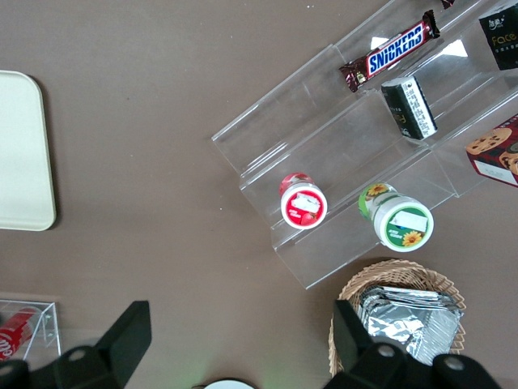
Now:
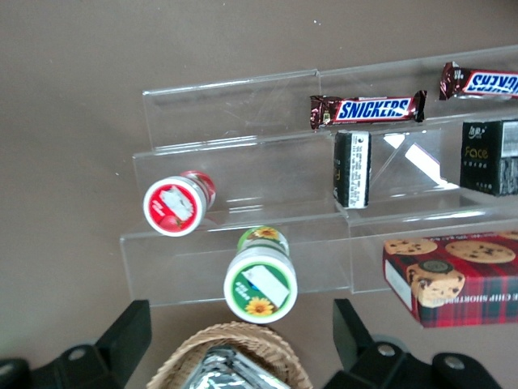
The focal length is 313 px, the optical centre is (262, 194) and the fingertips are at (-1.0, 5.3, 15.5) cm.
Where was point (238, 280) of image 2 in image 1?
[389, 229]
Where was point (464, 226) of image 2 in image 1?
out of view
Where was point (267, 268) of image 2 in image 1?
[405, 211]
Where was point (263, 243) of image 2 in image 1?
[387, 196]
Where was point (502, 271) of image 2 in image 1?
out of view
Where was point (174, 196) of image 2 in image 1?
[302, 199]
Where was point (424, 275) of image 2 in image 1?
[517, 157]
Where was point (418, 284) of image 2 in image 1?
[515, 165]
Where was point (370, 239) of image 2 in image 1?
[450, 151]
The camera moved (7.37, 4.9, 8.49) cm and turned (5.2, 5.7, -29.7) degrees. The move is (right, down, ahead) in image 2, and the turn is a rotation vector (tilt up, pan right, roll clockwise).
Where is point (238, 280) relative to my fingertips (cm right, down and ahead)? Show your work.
Same point in image 1: (389, 229)
Lens distortion: small
With the camera's turn undone = (389, 229) rotated by (-5.2, -5.7, 29.7) degrees = (317, 306)
Shift in x = 317 - 238 = 79 px
Pixels from centre = 317 - 262 = 55 px
Depth = (focal length * move right - pixels from centre * move ahead) / shift = (313 * 7.37 - 55 * 8.49) / 79 = (2306.81 - 466.95) / 79 = 1839.86 / 79 = 23.3 cm
Right of the camera = (x - centre x) * depth / focal length = (238 - 262) * 23.3 / 313 = -1.8 cm
Down from the camera = (y - centre y) * depth / focal length = (280 - 194) * 23.3 / 313 = 6.4 cm
From the fingertips = (right, down, depth) - fingertips = (-1.8, 6.4, 23.3) - (-1.0, 5.3, 15.5) = (-0.8, 1.1, 7.8) cm
Would closing now pinch that exact spot? no
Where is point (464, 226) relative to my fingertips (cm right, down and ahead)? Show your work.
Same point in image 1: out of view, so can't triangulate
Estimated depth ≈ 30.1 cm
Right of the camera ≈ 19.6 cm
Down from the camera ≈ 3.1 cm
From the fingertips = (right, down, depth) - fingertips = (19.6, 3.1, 30.1) - (-1.0, 5.3, 15.5) = (20.6, -2.2, 14.6) cm
Would closing now pinch that exact spot? no
